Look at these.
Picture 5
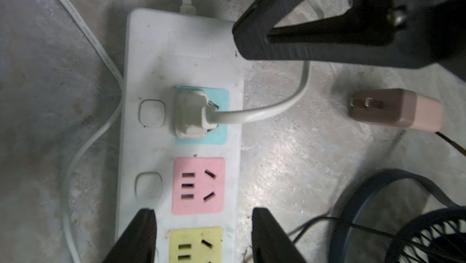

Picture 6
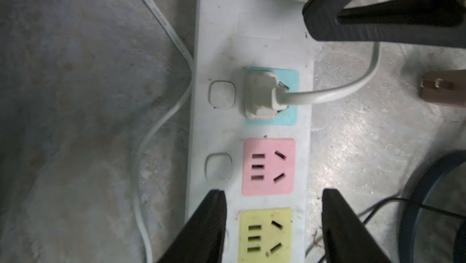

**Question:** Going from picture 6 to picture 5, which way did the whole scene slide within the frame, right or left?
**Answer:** Left.

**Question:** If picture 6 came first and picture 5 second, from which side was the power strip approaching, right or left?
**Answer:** Right.

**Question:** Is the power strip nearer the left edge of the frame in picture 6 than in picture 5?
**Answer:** No.

